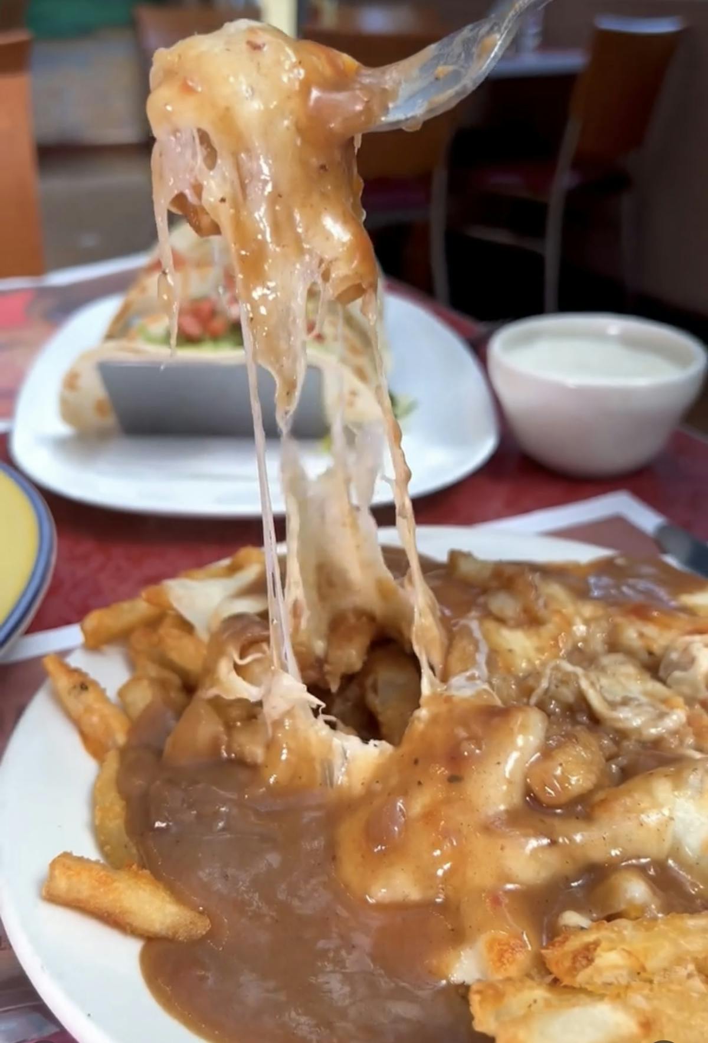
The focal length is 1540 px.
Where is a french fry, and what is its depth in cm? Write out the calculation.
Pixel: (121, 899)
Opposite edges: (50, 872), (206, 931)
Apparent span = sqrt((206 - 50)**2 + (931 - 872)**2) = 167 px
True span ~ 6.0 cm
Distance = focal length * true span / apparent span = 1540 * 6.0 / 167 = 55.3 cm
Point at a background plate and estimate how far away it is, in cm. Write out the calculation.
Pixel: (232, 464)
Opposite edges: (10, 447), (490, 406)
Apparent span = sqrt((490 - 10)**2 + (447 - 406)**2) = 482 px
True span ~ 26.5 cm
Distance = focal length * true span / apparent span = 1540 * 26.5 / 482 = 84.7 cm
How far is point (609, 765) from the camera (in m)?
0.59
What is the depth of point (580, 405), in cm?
80.7
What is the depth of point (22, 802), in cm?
58.9
